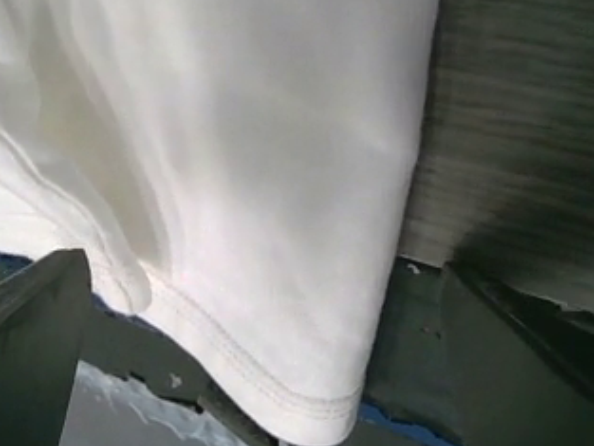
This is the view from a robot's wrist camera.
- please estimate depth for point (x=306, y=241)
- Approximately 15.0 centimeters
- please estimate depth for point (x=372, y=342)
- Approximately 16.9 centimeters
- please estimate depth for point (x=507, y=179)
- Approximately 12.8 centimeters
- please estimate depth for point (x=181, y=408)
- Approximately 26.5 centimeters
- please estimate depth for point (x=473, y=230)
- Approximately 14.0 centimeters
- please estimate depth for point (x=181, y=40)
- Approximately 13.7 centimeters
